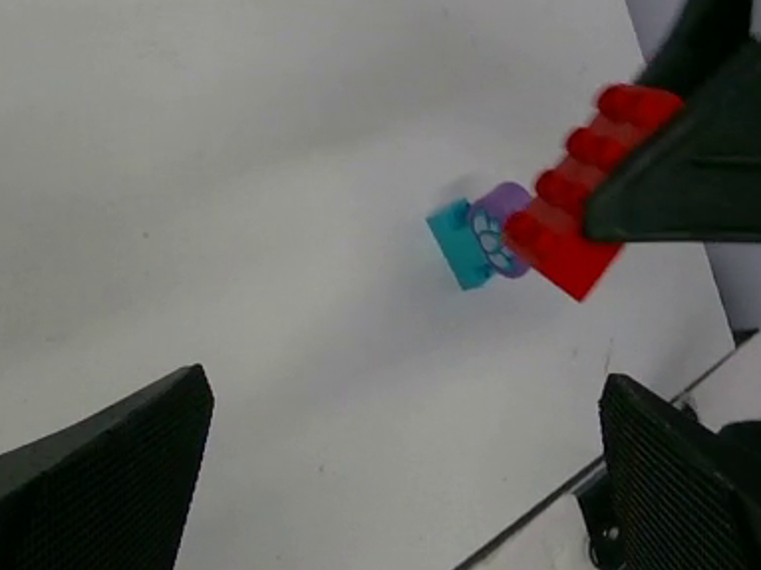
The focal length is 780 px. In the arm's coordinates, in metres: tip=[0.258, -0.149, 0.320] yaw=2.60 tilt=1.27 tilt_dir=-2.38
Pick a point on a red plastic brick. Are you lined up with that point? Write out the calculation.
Red plastic brick: at (543, 235)
Spot straight below the gripper: (15, 463)
Error right in the picture: about 0.070 m
Error up in the picture: about 0.055 m
Picture right, in the arm's axes = (cos(yaw), sin(yaw)) = (cos(2.60), sin(2.60)) = (-0.857, 0.516)
Picture up, in the arm's axes = (-sin(yaw), cos(yaw)) = (-0.516, -0.857)
Move = error right * picture right + error up * picture up = 0.070 * (-0.857, 0.516) + 0.055 * (-0.516, -0.857) = (-0.088, -0.011) m
New position = tip + move = (0.258, -0.149) + (-0.088, -0.011) = (0.170, -0.160) m
Length of the move = sqrt((-0.088)^2 + (-0.011)^2) = 0.089 m
Lined up (within 0.02 m)? 0.089 >= 0.02, so no
